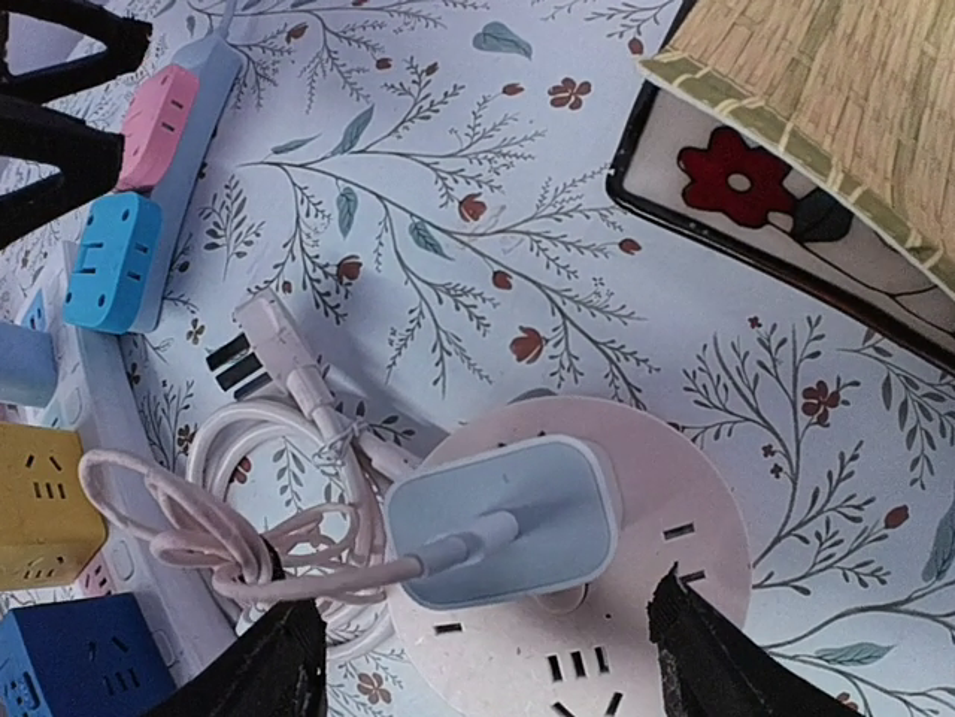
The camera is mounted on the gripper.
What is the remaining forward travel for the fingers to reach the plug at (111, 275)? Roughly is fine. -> Approx. 12 cm.
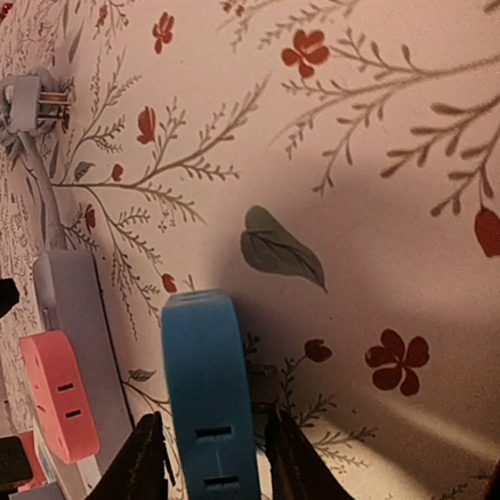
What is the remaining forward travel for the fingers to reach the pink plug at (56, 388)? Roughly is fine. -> Approx. 5 cm.
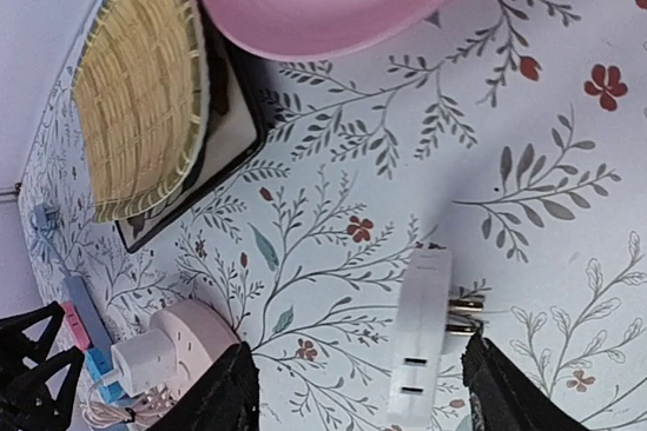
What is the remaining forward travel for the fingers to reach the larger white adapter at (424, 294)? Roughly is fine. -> Approx. 3 cm.
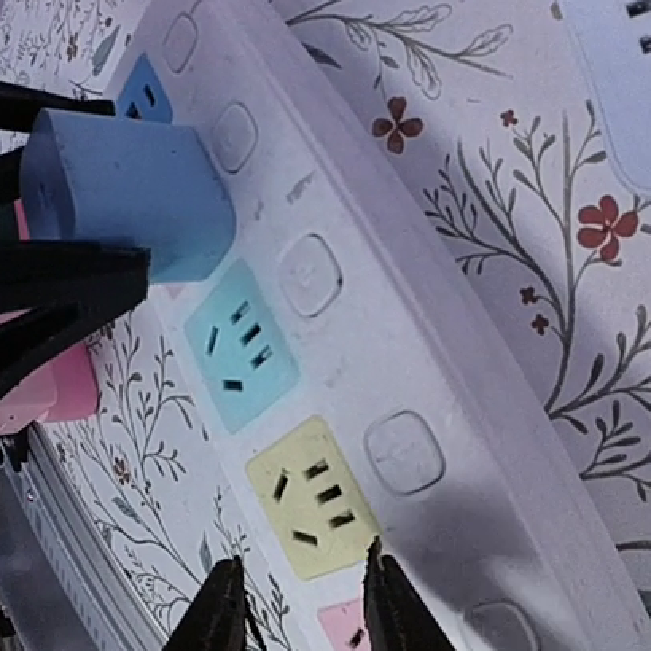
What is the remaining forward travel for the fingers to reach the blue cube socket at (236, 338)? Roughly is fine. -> Approx. 5 cm.
